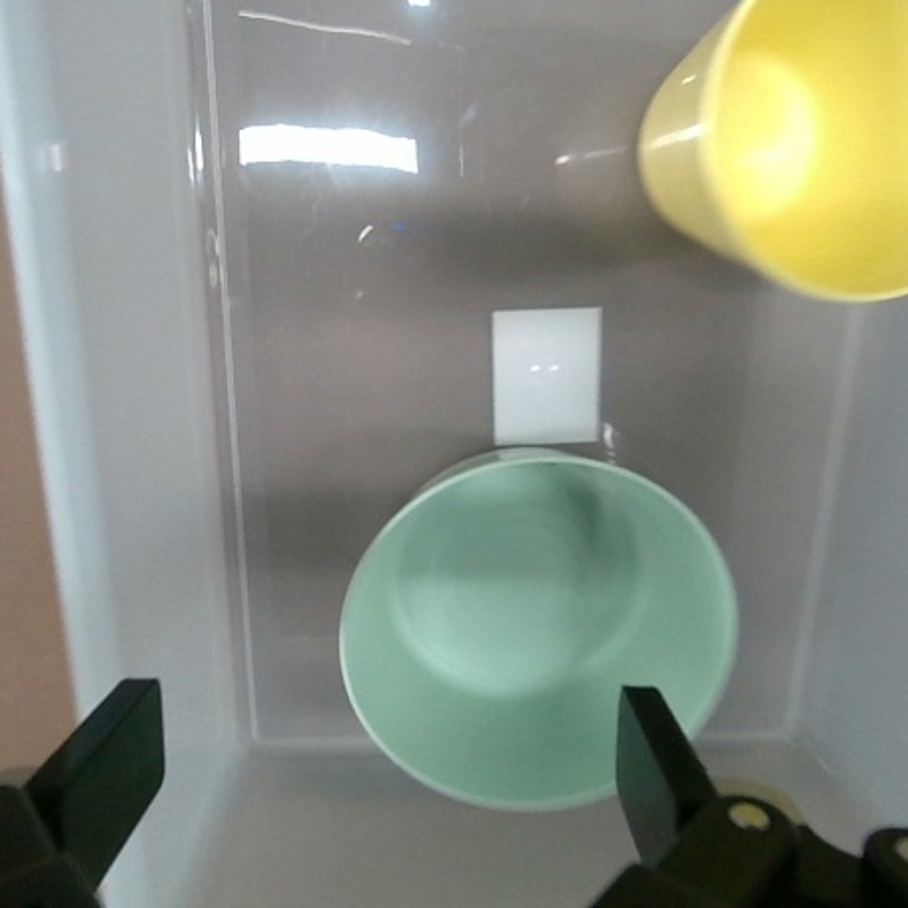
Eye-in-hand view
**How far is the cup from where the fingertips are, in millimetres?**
209

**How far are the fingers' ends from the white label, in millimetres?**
134

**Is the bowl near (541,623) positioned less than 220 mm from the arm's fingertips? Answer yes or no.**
yes

